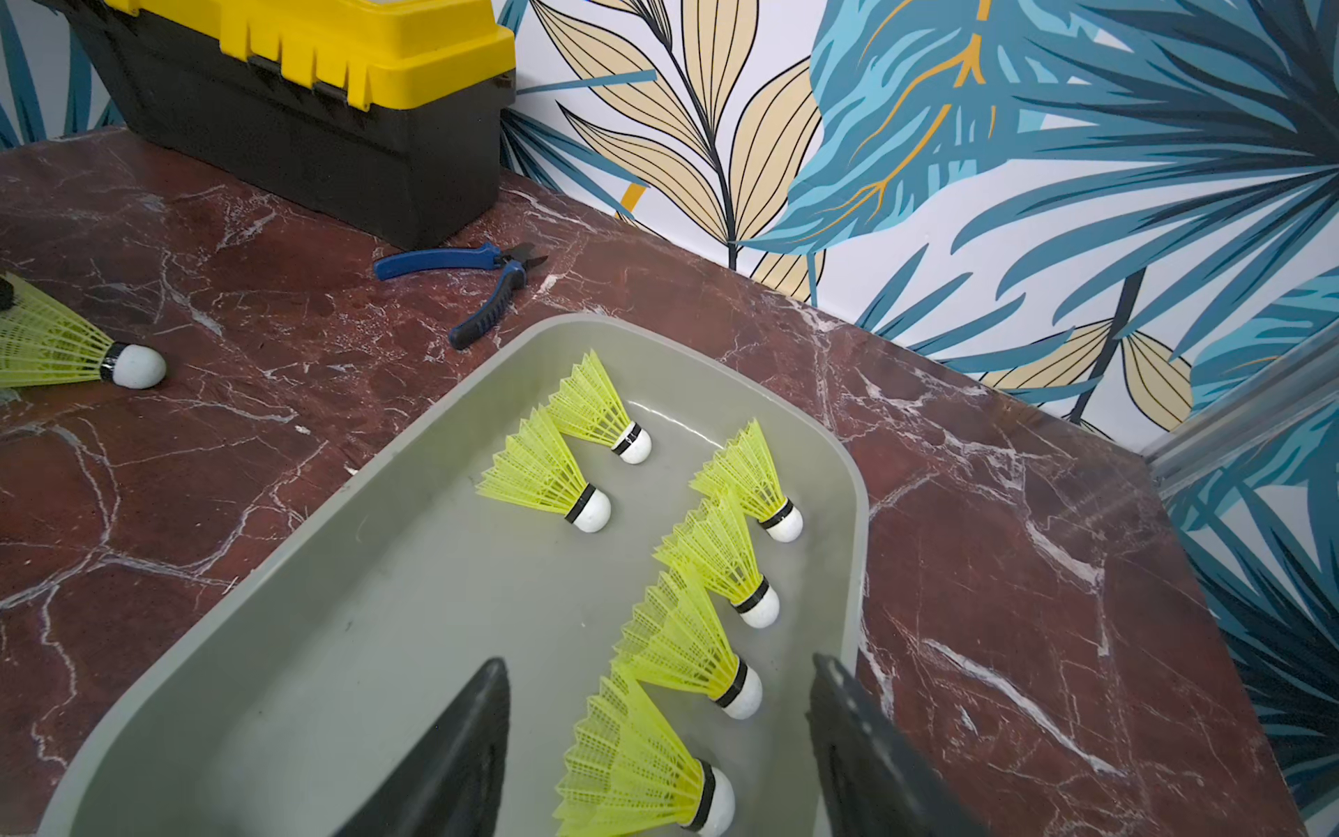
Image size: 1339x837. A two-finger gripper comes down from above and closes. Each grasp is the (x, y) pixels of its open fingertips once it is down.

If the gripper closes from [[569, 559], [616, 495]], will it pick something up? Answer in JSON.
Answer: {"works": true}

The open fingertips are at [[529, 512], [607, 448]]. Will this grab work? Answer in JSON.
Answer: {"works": false, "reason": "slips"}

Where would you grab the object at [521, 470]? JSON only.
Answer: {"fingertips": [[490, 512], [575, 442]]}

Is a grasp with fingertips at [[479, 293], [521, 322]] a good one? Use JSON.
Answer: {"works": true}

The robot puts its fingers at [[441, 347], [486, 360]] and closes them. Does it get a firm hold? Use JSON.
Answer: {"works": false, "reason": "slips"}

